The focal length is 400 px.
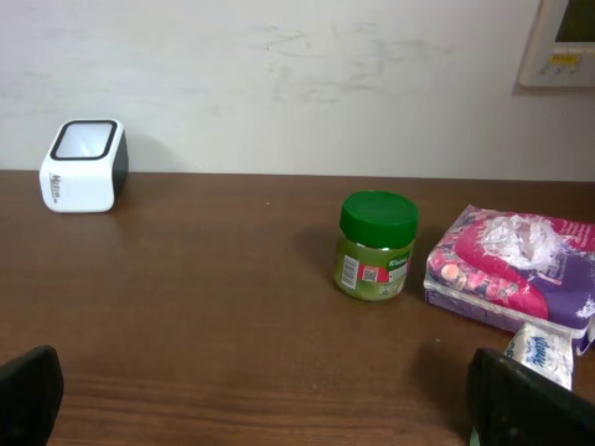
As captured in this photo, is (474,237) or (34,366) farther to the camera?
(474,237)

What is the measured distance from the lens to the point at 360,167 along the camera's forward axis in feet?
2.076

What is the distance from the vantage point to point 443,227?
0.509 m

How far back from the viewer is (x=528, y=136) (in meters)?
0.619

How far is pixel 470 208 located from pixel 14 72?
0.622 metres

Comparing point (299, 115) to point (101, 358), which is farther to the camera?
point (299, 115)

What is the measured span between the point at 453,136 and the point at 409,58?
135mm

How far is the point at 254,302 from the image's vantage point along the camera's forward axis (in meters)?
0.364

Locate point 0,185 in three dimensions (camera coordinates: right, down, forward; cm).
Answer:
(-43.5, -5.6, 54.7)

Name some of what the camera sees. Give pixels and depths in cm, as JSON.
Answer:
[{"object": "green-lidded jar", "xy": [374, 245], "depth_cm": 34.2}]

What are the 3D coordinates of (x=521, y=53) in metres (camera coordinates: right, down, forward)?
(0.296, -0.226, 0.561)

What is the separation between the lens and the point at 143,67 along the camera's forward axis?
0.544m

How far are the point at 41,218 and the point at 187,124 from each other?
0.784 ft

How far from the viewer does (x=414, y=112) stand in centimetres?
59.5

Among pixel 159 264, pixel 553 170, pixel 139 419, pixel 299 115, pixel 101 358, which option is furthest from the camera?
pixel 553 170

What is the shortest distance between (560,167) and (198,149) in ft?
1.808

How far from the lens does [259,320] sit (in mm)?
345

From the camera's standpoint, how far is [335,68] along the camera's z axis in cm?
56.1
